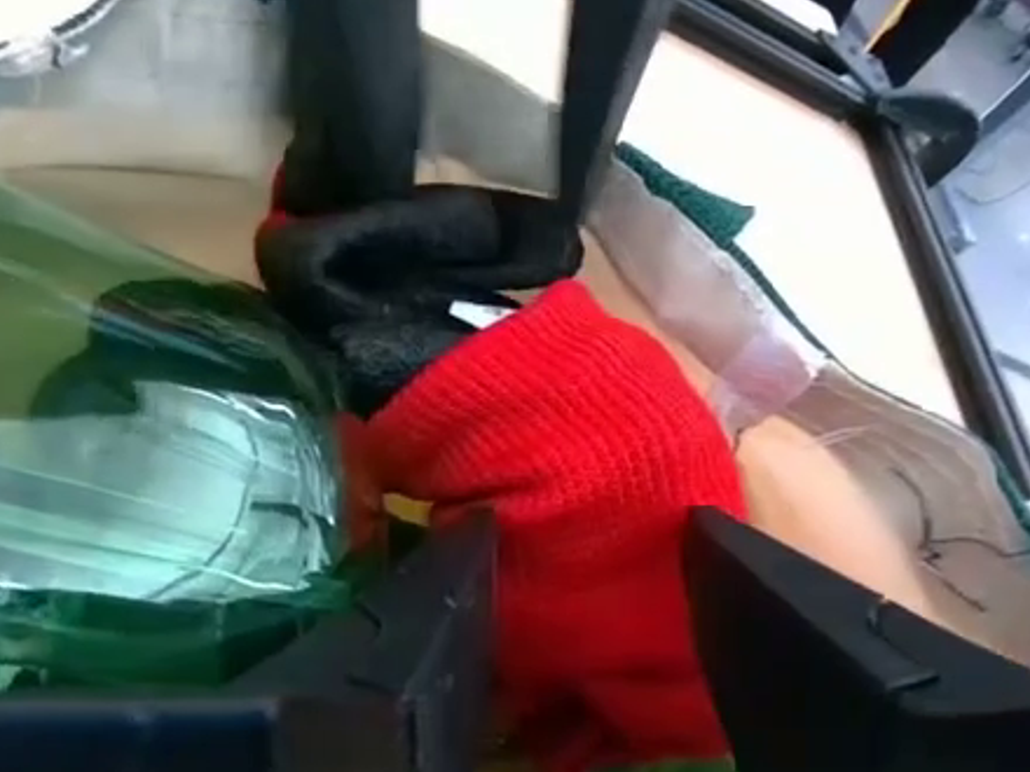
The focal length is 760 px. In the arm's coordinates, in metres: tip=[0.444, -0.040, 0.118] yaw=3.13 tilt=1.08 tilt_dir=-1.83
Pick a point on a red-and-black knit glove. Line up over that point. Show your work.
Red-and-black knit glove: at (570, 483)
Spot straight below the gripper: (588, 538)
Gap right in the image ≈ -0.007 m
Gap up in the image ≈ 0.003 m
Image right, in the arm's axes = (cos(yaw), sin(yaw)) = (cos(3.13), sin(3.13)) = (-1.000, 0.012)
Image up, in the arm's axes = (-sin(yaw), cos(yaw)) = (-0.012, -1.000)
Move = gap right × image right + gap up × image up = -0.007 × (-1.000, 0.012) + 0.003 × (-0.012, -1.000) = (0.007, -0.003) m
New position = tip + move = (0.444, -0.040) + (0.007, -0.003) = (0.451, -0.043) m
Length of the move = √(0.007² + (-0.003)²) = 0.008 m
Lined up to begin with (within 0.02 m)? 0.008 < 0.02, so yes
